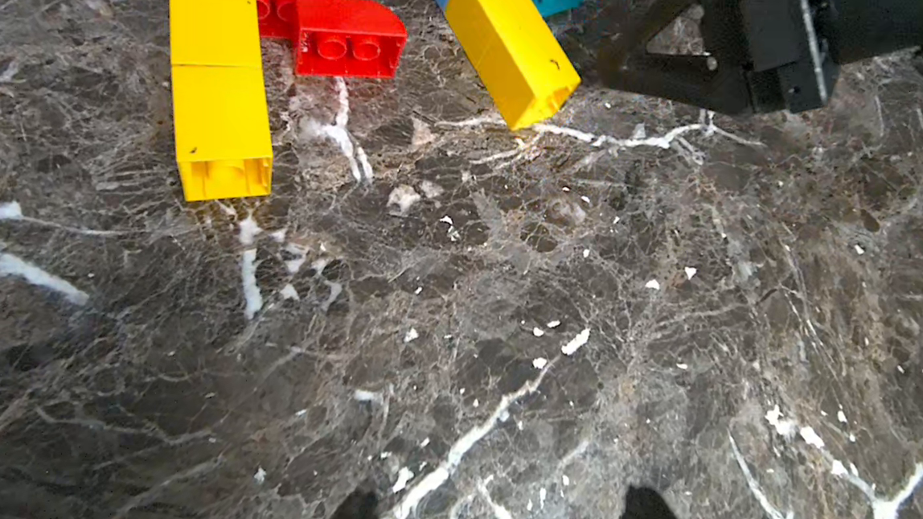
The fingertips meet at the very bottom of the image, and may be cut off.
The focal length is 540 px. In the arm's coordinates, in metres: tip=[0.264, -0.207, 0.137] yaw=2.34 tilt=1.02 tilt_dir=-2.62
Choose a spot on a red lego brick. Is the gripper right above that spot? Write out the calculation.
Red lego brick: pixel (348, 40)
Where the gripper would land: (366, 517)
Offset right in the image ≈ -0.033 m
Offset up in the image ≈ 0.182 m
Image right, in the arm's axes = (cos(yaw), sin(yaw)) = (cos(2.34), sin(2.34)) = (-0.696, 0.718)
Image up, in the arm's axes = (-sin(yaw), cos(yaw)) = (-0.718, -0.696)
Move = offset right × image right + offset up × image up = -0.033 × (-0.696, 0.718) + 0.182 × (-0.718, -0.696) = (-0.108, -0.150) m
New position = tip + move = (0.264, -0.207) + (-0.108, -0.150) = (0.156, -0.357) m
Length of the move = √((-0.108)² + (-0.150)²) = 0.185 m
Lined up (within 0.02 m)? 0.185 ≥ 0.02, so no
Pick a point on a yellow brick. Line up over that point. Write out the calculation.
Yellow brick: pixel (519, 60)
Where the gripper would land: (366, 517)
Offset right in the image ≈ 0.049 m
Offset up in the image ≈ 0.189 m
Image right, in the arm's axes = (cos(yaw), sin(yaw)) = (cos(2.34), sin(2.34)) = (-0.696, 0.718)
Image up, in the arm's axes = (-sin(yaw), cos(yaw)) = (-0.718, -0.696)
Move = offset right × image right + offset up × image up = 0.049 × (-0.696, 0.718) + 0.189 × (-0.718, -0.696) = (-0.170, -0.096) m
New position = tip + move = (0.264, -0.207) + (-0.170, -0.096) = (0.094, -0.303) m
Length of the move = √((-0.170)² + (-0.096)²) = 0.195 m
Lined up to begin with (within 0.02 m)? 0.195 ≥ 0.02, so no
